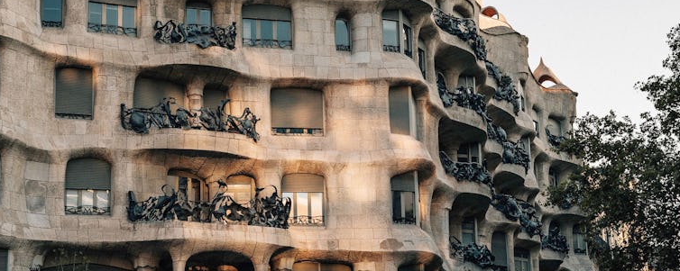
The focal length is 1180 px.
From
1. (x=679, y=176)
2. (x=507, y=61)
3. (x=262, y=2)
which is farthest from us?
(x=507, y=61)

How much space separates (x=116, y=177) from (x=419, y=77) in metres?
11.9

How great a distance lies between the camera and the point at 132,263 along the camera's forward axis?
38.4 meters

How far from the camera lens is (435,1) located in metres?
47.9

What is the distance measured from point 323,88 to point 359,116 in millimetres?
1661

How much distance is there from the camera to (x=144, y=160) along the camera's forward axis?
128ft

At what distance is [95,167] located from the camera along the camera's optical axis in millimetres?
38696

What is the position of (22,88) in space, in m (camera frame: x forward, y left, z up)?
(37.54, 10.15, 1.50)

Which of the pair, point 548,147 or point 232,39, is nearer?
point 232,39

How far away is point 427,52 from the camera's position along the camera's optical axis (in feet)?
155

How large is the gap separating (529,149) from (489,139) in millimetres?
10244

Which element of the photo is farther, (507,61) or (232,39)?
(507,61)

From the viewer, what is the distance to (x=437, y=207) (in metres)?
46.4

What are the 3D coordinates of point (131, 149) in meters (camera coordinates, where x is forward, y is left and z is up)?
(38.68, 6.87, -0.47)

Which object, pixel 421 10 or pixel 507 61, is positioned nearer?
pixel 421 10

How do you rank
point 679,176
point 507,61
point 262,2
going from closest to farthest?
1. point 679,176
2. point 262,2
3. point 507,61

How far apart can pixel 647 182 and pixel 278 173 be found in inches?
494

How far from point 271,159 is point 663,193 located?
13.2m

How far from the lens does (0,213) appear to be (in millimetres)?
35925

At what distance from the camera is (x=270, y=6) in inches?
1681

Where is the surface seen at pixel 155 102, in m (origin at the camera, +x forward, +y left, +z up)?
(40.22, 6.31, 1.14)

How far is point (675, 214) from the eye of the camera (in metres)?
36.7

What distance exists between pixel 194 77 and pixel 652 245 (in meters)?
16.2
